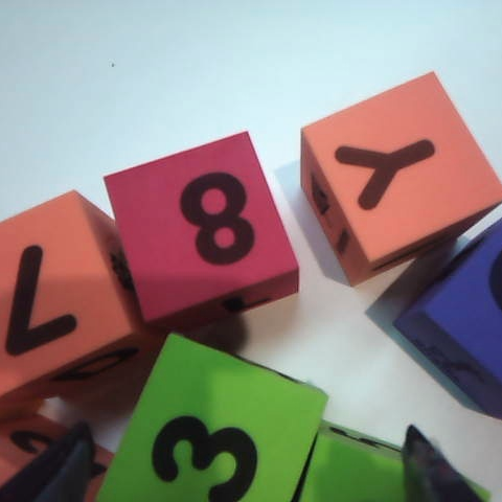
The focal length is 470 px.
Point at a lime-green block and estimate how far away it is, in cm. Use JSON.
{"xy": [222, 429], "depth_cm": 13.5}
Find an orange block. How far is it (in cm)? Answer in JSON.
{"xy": [398, 178], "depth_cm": 15.2}
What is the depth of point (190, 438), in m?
0.134
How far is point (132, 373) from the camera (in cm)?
18.7
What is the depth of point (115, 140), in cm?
21.0
